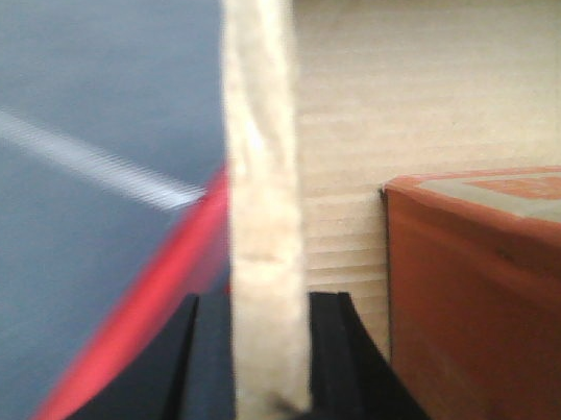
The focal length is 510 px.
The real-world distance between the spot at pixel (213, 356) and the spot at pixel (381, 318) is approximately seven inches.
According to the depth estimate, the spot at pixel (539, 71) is ten inches from the camera.
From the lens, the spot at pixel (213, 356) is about four inches away.
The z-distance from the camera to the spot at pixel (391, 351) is ten inches.
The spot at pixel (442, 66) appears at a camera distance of ten inches.
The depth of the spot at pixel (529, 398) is six inches.
